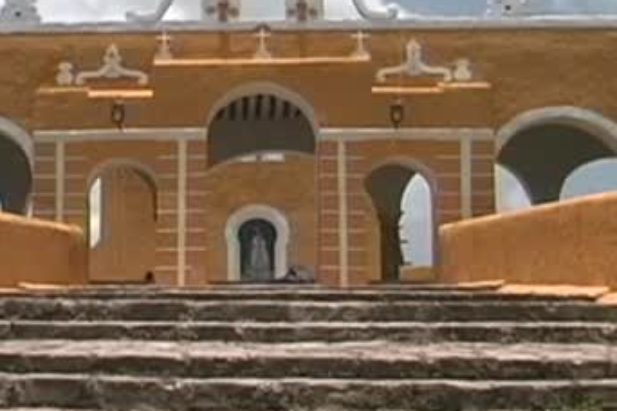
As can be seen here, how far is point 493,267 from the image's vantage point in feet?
37.2

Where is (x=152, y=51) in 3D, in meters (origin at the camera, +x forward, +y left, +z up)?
(18.31, 2.14, 2.12)

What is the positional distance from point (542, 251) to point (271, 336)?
3.80 m

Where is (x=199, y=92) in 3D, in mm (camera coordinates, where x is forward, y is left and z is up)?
(16486, 1345, 1390)

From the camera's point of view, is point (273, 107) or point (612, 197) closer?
point (612, 197)

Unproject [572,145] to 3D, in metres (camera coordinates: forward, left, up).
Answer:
(21.22, -4.12, 0.95)

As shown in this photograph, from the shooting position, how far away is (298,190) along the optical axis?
24.8 metres

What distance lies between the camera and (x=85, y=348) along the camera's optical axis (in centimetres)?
568

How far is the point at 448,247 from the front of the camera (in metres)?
13.5

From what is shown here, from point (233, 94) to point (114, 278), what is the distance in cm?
839

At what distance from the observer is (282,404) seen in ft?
16.8

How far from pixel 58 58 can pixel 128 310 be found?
12097 mm

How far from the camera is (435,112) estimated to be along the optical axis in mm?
16782

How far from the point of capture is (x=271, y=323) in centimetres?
668

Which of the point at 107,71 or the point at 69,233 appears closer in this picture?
the point at 69,233

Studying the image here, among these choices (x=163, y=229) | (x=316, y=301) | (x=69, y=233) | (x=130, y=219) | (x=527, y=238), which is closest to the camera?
(x=316, y=301)

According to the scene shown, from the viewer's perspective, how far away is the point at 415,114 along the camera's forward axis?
16705 mm

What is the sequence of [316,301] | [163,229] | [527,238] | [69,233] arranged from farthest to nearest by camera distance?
[163,229] > [69,233] > [527,238] > [316,301]

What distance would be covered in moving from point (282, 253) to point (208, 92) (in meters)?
8.52

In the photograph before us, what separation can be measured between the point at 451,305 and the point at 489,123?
9844 mm

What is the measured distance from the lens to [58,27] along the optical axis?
1845 centimetres

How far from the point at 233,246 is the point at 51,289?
14.4 meters

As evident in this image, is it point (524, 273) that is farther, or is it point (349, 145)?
point (349, 145)
